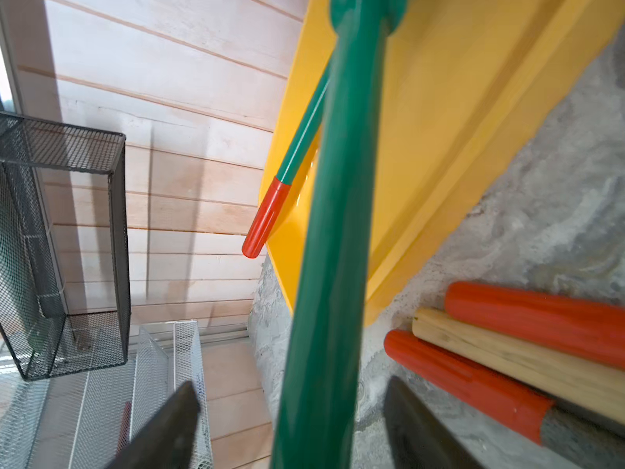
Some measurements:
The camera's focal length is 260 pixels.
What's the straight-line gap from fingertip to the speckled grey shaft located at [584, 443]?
0.154 metres
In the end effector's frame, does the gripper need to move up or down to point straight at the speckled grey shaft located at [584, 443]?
down
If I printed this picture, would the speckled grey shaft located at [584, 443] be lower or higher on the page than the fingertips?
lower
